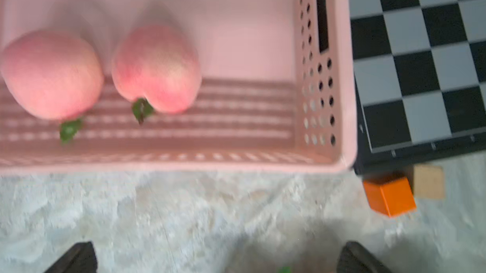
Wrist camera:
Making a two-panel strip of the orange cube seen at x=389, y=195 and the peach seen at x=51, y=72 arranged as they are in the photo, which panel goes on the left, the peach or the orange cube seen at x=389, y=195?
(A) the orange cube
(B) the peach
(B) the peach
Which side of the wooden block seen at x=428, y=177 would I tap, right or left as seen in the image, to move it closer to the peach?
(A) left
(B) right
(B) right
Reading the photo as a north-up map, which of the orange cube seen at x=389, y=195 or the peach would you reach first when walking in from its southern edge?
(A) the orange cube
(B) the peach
(A) the orange cube
